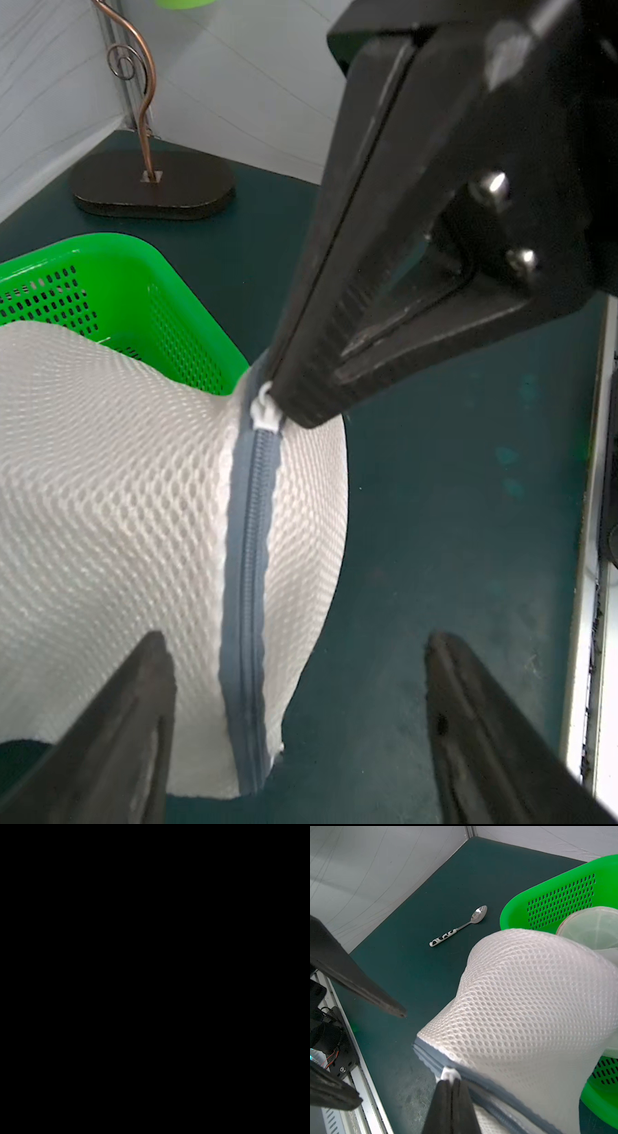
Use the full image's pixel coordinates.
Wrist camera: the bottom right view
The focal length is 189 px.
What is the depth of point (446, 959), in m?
0.502
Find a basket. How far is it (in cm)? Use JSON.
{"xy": [610, 865], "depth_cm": 33.9}
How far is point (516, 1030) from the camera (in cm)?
11.1
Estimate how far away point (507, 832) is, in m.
0.618
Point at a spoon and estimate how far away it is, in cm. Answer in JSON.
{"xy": [459, 928], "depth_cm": 53.2}
